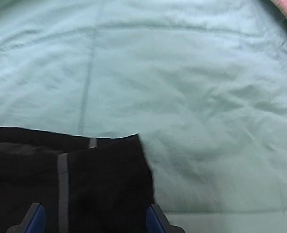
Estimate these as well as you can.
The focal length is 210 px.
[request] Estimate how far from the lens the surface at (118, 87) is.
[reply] Approximately 26.7 centimetres.
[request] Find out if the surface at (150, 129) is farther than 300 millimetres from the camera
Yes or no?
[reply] no
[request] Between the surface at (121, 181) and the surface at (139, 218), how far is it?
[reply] My estimate is 4.1 centimetres.
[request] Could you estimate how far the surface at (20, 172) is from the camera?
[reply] Around 17.3 centimetres.
